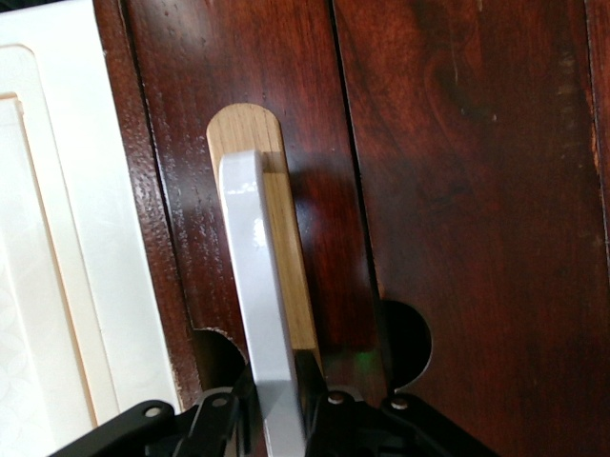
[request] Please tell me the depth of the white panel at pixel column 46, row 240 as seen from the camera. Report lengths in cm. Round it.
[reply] Roughly 16 centimetres
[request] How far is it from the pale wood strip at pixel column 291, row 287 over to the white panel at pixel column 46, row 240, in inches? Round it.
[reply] Roughly 4 inches
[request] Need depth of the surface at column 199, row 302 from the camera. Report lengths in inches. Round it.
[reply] Roughly 6 inches
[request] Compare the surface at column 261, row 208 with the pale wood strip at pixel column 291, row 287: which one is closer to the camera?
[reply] The surface at column 261, row 208
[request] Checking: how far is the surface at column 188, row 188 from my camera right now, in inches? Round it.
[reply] Roughly 6 inches
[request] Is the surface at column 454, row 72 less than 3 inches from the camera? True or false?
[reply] False
